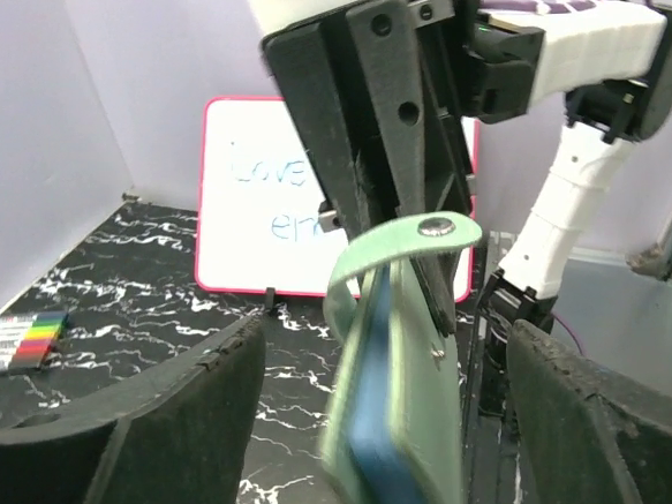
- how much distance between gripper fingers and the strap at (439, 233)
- 36 mm.
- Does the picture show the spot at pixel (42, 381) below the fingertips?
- Yes.
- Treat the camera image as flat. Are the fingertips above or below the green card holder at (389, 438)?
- Above.
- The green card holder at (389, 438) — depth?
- 103 mm.
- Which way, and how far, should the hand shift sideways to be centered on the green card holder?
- 2 mm right.
